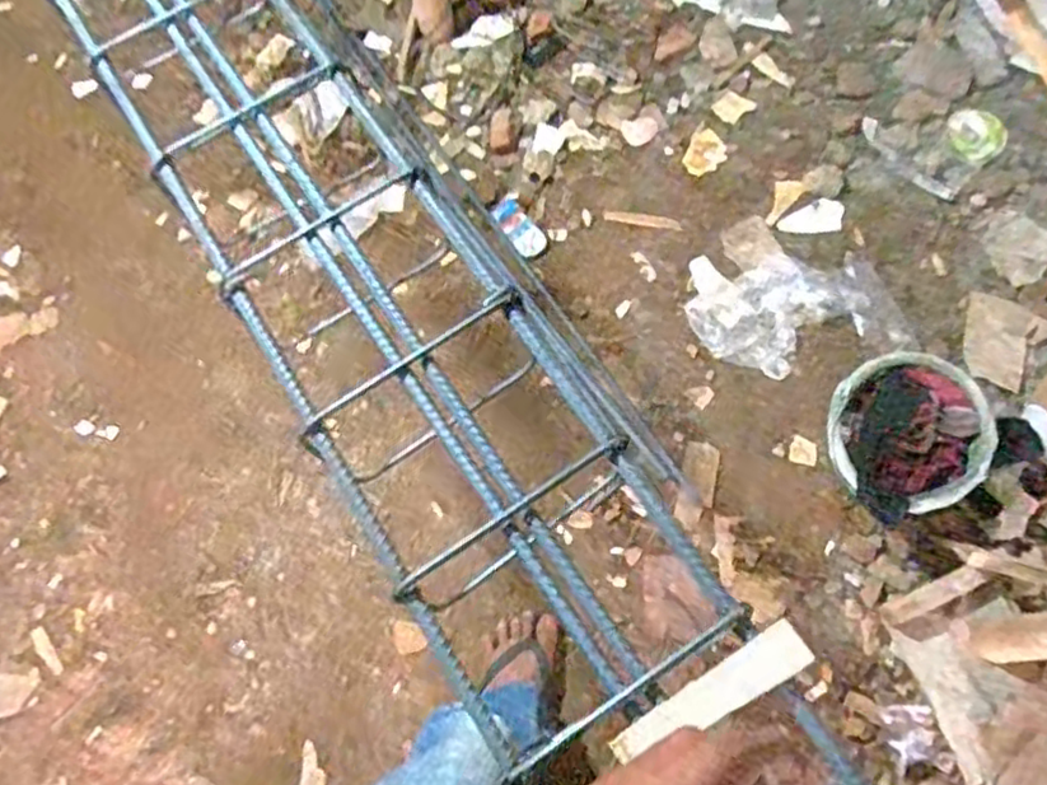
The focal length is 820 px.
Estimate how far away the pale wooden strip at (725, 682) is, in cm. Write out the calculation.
Endpoints: (620, 763), (801, 636)
Real span ≈ 14.7 cm
Span in the image = √((801 − 620)² + (763 − 636)²) = 221 px
Depth = focal length × real span / span in the image = 820 × 14.7 / 221 = 54.5 cm
